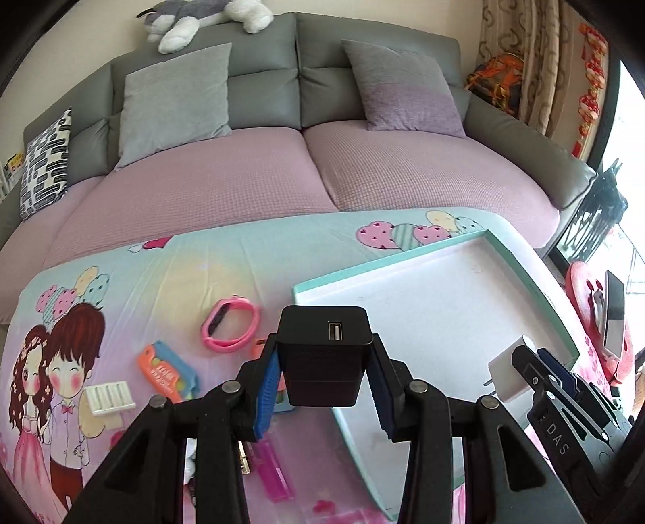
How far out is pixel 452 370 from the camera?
0.208m

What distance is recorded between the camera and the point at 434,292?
0.875 feet

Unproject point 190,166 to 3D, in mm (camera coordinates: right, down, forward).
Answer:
(-306, -259, 478)

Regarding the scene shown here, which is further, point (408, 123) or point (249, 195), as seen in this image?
point (408, 123)

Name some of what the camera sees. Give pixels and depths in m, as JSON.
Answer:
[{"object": "pink wristband", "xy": [229, 322], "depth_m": 0.245}, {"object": "sofa", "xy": [306, 177], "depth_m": 0.472}, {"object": "cartoon cloth", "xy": [241, 250], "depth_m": 0.308}, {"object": "black charger block", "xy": [324, 355], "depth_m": 0.107}, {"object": "orange case", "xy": [165, 370], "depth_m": 0.188}, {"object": "teal-rimmed white tray", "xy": [403, 258], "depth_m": 0.271}]

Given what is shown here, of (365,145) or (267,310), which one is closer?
(267,310)

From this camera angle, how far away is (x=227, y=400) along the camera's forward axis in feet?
0.232

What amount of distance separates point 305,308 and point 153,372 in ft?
0.595

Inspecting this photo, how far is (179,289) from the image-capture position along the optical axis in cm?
26.6

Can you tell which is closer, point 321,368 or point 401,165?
point 321,368

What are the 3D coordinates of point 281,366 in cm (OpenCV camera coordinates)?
(-1.9, 4.2, 11.1)

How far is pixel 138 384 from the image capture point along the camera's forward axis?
19.0 centimetres

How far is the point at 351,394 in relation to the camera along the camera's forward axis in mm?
119

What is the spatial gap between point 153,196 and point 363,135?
56.2cm

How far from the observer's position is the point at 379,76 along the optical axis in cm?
58.3

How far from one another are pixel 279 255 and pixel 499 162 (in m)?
0.780

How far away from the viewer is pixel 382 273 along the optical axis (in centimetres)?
27.5

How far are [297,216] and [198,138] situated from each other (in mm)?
502
